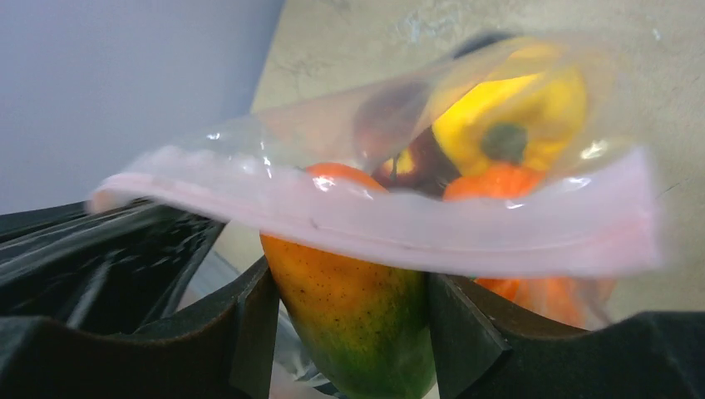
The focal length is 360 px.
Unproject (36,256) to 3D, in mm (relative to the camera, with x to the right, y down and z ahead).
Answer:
(-74, 12, 82)

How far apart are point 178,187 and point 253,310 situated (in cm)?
4.1

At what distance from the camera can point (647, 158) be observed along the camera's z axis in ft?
0.821

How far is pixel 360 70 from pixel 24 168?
0.377 m

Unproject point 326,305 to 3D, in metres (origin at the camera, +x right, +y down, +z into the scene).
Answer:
(-0.010, 0.031, 0.112)

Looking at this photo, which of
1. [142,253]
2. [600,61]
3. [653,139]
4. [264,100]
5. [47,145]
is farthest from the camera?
[264,100]

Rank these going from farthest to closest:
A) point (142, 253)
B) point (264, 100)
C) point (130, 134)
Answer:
point (264, 100) → point (130, 134) → point (142, 253)

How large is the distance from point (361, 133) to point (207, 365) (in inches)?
13.44

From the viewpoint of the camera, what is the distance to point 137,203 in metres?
0.097

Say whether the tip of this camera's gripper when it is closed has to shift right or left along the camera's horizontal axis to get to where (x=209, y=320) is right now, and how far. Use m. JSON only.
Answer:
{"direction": "left", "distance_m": 0.031}

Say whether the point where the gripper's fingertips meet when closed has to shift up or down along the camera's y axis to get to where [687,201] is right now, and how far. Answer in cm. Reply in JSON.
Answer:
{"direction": "up", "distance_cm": 2.8}

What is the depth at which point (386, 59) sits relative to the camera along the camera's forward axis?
384 mm

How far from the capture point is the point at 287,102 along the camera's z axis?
0.468 m

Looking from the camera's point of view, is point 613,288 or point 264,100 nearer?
point 613,288

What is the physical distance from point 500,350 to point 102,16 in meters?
0.488

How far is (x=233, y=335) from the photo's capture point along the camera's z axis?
8.3cm

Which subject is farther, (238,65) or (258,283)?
(238,65)

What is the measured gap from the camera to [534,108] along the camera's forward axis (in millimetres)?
294

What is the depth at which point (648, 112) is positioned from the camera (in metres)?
0.252

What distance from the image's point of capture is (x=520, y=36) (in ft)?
1.002

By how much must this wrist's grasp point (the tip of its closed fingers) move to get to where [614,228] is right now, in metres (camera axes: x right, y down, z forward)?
(0.187, -0.009, 0.110)

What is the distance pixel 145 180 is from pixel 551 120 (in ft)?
0.951

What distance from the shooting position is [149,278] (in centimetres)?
10.3

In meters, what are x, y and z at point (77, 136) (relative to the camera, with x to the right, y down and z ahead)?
(-0.320, -0.077, 0.405)

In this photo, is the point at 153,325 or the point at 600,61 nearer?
the point at 153,325

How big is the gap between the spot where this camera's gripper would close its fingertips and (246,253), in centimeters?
38.3

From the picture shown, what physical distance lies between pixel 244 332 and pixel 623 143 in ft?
0.944
